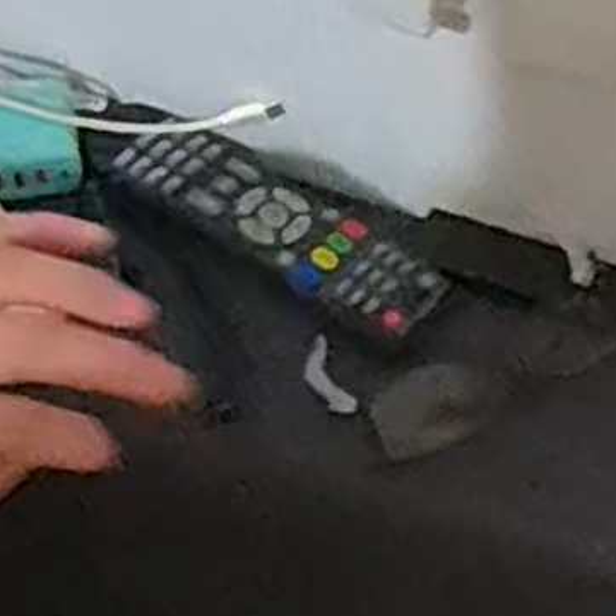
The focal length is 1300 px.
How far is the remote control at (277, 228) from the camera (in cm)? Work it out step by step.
Edge pixels: (130, 137), (425, 323)
Actual size across the view ≈ 15.7 cm
Size in the image = sqrt((425 - 130)^2 + (323 - 137)^2) = 349 px
Distance from the camera = focal length * actual size / size in the image = 1300 * 15.7 / 349 = 58.5 cm
